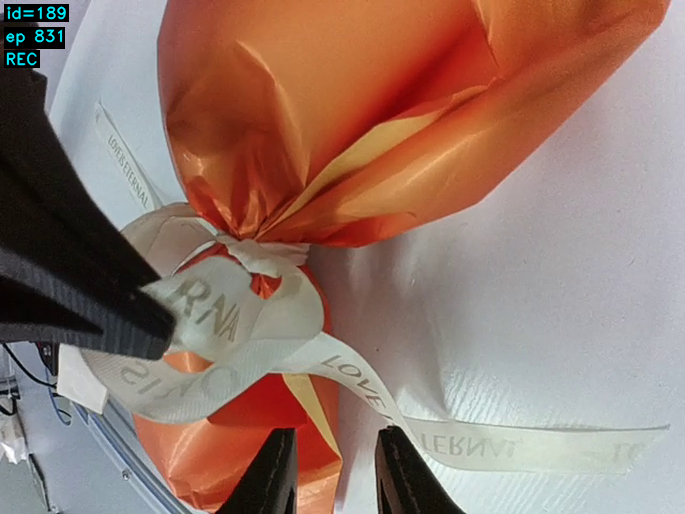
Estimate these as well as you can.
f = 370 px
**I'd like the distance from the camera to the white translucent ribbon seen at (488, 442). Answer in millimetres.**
roughly 148 mm

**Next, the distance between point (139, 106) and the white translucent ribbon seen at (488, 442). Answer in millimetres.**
roughly 364 mm

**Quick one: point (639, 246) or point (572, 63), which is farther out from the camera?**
point (639, 246)

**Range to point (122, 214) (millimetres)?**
roughly 292 mm

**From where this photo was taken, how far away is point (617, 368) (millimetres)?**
roughly 121 mm

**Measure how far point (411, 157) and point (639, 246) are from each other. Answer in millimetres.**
roughly 110 mm

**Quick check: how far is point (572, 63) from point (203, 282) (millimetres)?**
roughly 117 mm

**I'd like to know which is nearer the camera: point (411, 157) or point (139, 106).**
point (411, 157)

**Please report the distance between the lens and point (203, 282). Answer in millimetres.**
roughly 79 mm

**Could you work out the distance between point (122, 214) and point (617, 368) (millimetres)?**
roughly 365 mm

